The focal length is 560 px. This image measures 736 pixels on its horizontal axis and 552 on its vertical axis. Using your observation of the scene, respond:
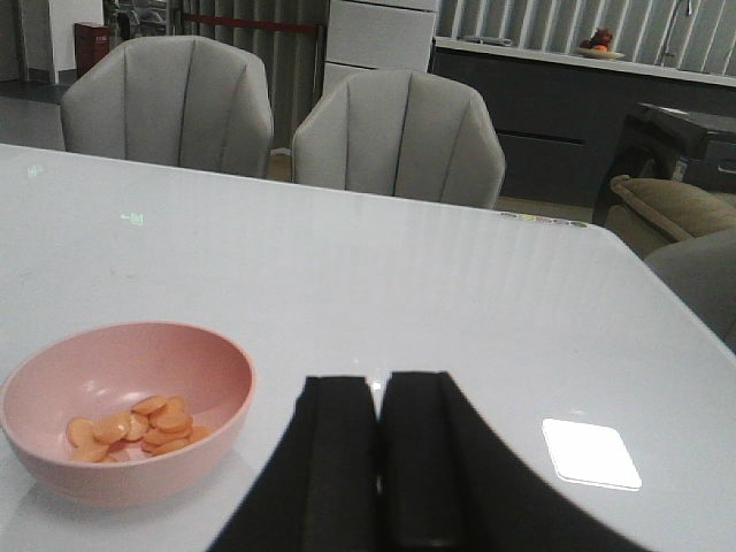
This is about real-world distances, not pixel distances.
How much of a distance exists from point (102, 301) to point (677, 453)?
1.614ft

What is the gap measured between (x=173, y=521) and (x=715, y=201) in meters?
1.457

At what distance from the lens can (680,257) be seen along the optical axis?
32.54 inches

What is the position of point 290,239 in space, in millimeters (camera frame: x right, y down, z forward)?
(-93, -29, 708)

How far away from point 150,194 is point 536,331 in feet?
1.802

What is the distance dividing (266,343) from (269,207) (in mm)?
359

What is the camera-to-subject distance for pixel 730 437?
451 millimetres

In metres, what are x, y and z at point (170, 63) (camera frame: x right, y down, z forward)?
(-0.457, -0.468, 1.343)

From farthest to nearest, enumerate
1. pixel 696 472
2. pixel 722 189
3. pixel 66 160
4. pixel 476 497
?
pixel 722 189 > pixel 66 160 > pixel 696 472 > pixel 476 497

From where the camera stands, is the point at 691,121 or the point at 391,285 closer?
the point at 391,285

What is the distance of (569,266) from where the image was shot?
741mm

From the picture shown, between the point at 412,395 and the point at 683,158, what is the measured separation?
1831mm

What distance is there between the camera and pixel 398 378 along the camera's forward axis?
4.16 inches

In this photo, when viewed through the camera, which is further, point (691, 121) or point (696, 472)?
point (691, 121)

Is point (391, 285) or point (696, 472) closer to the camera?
point (696, 472)

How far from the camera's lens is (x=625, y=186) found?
158.8 centimetres

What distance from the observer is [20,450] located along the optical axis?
27.6 cm

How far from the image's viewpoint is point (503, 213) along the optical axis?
0.914m

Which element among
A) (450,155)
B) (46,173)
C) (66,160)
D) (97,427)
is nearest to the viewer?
(97,427)

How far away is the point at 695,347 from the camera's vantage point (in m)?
0.580

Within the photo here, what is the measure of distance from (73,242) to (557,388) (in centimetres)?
52.0

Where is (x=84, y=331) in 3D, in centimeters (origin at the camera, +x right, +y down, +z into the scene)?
(-17.7, 4.4, 36.1)

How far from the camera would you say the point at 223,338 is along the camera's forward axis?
0.381 metres
